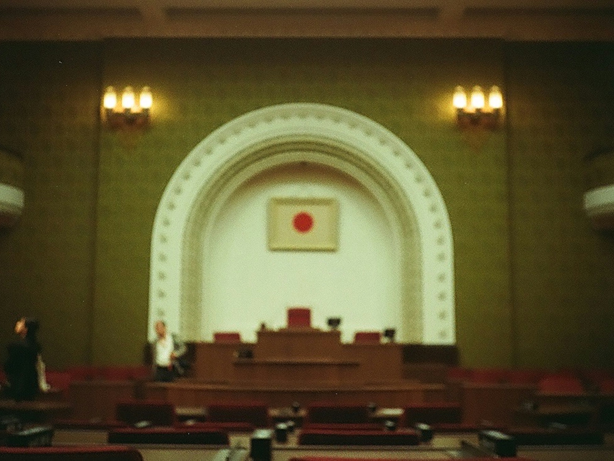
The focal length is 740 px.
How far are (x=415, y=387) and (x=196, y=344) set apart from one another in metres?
3.63

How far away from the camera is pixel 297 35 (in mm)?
13445

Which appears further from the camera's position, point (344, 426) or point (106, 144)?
point (106, 144)

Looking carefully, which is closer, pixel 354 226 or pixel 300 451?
pixel 300 451

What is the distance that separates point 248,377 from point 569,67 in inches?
324

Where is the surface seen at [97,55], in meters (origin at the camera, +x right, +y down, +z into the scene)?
(-3.85, -3.22, 13.56)

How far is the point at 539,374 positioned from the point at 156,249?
679 cm

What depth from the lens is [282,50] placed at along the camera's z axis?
1342 cm

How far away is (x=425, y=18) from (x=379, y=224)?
384 cm

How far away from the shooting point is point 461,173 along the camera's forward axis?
43.0 feet

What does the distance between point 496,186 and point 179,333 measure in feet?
20.0

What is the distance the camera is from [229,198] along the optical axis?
1401cm

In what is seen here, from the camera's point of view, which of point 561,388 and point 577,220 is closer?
point 561,388

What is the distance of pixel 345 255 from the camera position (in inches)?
546

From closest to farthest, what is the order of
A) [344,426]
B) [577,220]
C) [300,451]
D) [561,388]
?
[300,451], [344,426], [561,388], [577,220]

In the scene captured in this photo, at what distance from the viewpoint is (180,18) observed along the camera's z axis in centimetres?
1338

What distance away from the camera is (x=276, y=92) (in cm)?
1327

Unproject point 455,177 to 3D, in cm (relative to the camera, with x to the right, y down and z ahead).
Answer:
(263, -94, 1309)

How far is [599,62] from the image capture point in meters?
13.4

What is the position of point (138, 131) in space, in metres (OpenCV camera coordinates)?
(-3.01, -1.77, 13.16)

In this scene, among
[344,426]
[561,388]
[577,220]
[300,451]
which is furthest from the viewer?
[577,220]

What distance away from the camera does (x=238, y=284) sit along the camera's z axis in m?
13.8

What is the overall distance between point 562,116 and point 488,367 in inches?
185
